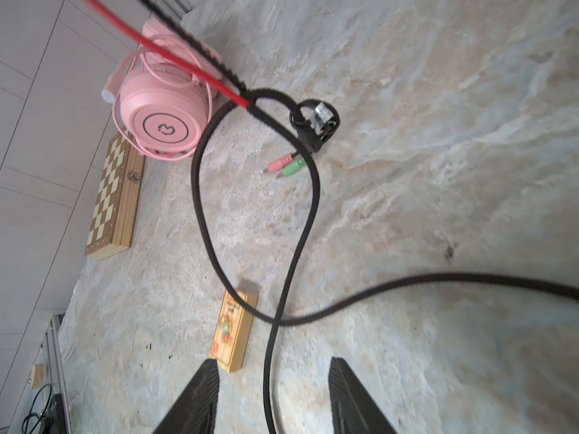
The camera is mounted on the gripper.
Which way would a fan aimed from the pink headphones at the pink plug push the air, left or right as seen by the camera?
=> right
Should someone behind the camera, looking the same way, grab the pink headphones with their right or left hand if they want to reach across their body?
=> right
